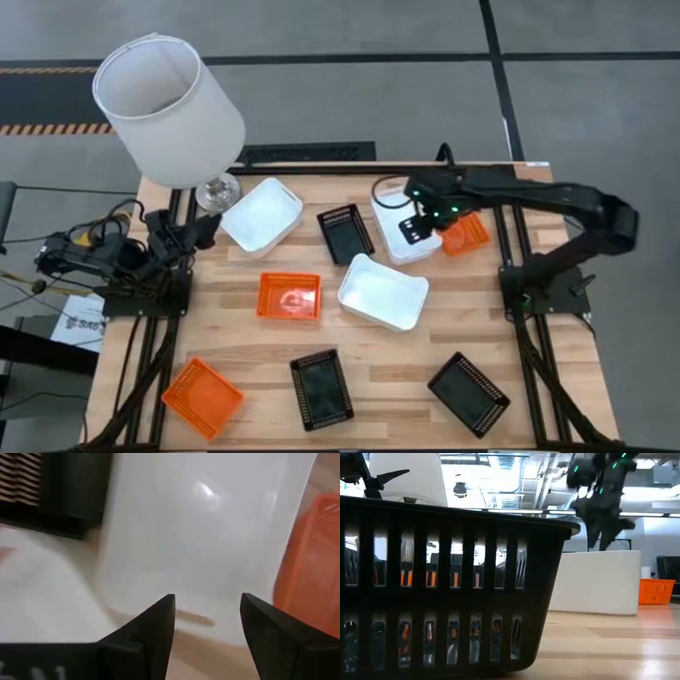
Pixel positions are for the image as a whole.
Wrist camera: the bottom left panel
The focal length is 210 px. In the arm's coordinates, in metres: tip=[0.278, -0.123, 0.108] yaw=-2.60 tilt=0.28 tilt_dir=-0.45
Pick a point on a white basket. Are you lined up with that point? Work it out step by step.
White basket: pixel (199, 535)
Where the gripper would land: (214, 569)
Offset right in the image ≈ -0.017 m
Offset up in the image ≈ 0.038 m
Image right, in the arm's axes = (cos(yaw), sin(yaw)) = (cos(-2.60), sin(-2.60)) = (-0.857, -0.516)
Image up, in the arm's axes = (-sin(yaw), cos(yaw)) = (0.516, -0.857)
Move = offset right · image right + offset up · image up = -0.017 · (-0.857, -0.516) + 0.038 · (0.516, -0.857) = (0.034, -0.024) m
Goal = tip + move = (0.278, -0.123) + (0.034, -0.024) = (0.312, -0.147) m
Length of the move = √(0.034² + (-0.024)²) = 0.042 m
Lined up (within 0.02 m)? 0.042 ≥ 0.02, so no
